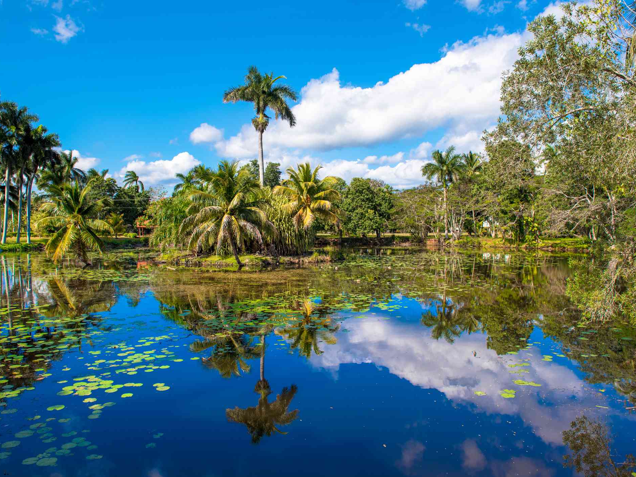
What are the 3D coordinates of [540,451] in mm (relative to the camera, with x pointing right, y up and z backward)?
(2573, -2459, -4315)

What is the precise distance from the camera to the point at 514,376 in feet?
20.7

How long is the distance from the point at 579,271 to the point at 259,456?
59.4ft

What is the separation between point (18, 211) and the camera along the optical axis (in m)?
45.6

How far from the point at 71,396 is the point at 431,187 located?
48.0m

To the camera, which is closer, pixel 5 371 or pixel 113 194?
pixel 5 371

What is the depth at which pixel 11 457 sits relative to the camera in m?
4.14

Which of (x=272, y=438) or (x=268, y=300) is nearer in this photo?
(x=272, y=438)

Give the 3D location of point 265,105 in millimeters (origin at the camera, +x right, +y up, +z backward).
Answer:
(-4315, 10936, -31070)

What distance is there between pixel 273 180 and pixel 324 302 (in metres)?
49.8

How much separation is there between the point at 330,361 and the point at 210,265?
651 inches

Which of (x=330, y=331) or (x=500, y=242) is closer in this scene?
(x=330, y=331)

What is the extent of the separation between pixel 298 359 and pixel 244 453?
2880 millimetres

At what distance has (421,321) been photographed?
9996 mm

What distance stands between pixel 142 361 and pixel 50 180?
150ft

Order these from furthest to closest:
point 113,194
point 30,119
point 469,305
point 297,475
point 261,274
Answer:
point 113,194 → point 30,119 → point 261,274 → point 469,305 → point 297,475

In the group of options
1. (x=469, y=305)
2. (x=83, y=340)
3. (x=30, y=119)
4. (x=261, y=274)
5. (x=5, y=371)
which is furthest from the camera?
(x=30, y=119)

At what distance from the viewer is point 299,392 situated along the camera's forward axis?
582 cm

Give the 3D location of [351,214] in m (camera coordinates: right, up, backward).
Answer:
(4.07, 2.89, -45.17)

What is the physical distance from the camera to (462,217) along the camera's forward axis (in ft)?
144

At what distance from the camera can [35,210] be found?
171ft

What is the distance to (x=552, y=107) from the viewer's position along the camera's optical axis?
9371 millimetres

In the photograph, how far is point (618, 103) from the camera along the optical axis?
8.63m
